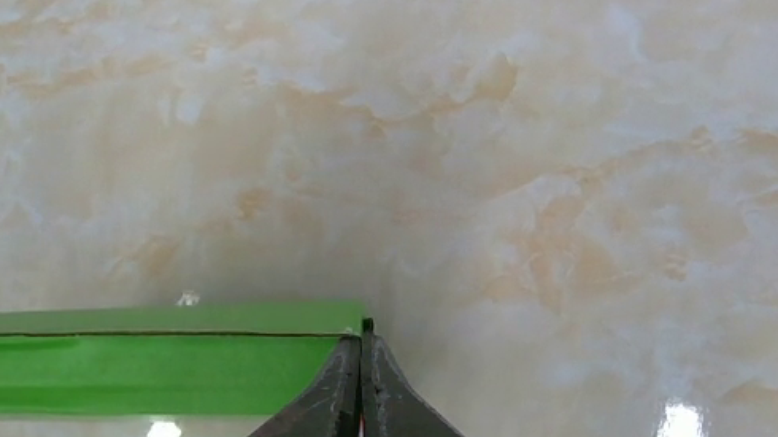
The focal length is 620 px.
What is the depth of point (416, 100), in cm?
25.5
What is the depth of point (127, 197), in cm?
27.5
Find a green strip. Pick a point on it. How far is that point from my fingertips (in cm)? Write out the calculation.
Where the fingertips would meet: pixel (362, 350), depth: about 14.9 cm
Green strip: pixel (132, 372), depth: about 16.1 cm
Ahead = object depth - fingertip depth = 16.1 - 14.9 = 1.2 cm
Right of the fingertips: about -6.0 cm
Down from the fingertips: about 0.8 cm
Straight-line distance = sqrt(ahead^2 + right^2 + down^2) = sqrt(1.2^2 + (-6.0)^2 + 0.8^2) = 6.2 cm
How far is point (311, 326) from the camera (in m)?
0.158
